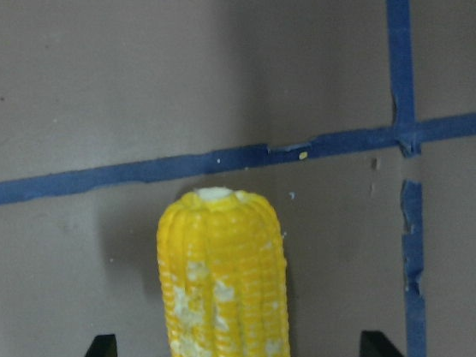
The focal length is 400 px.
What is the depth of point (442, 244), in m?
0.188
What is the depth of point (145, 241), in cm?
18.4
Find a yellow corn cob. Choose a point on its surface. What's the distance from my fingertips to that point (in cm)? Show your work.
Where the fingertips would meet: pixel (235, 342), depth ≈ 16.0 cm
Yellow corn cob: pixel (222, 262), depth ≈ 13.5 cm
Forward = object depth - fingertip depth = 13.5 - 16.0 = -2.5 cm
Right of the fingertips ≈ -0.6 cm
Down from the fingertips ≈ -3.6 cm
Distance = √(forward² + right² + down²) = √((-2.5)² + (-0.6)² + (-3.6)²) = 4.4 cm
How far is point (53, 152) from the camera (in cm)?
17.5
